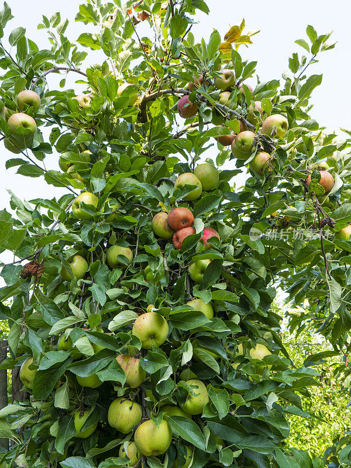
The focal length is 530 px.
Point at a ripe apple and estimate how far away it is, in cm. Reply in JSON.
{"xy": [152, 438], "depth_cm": 106.3}
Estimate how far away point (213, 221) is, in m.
1.38
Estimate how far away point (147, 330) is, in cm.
111.7
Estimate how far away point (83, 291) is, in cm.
129.9
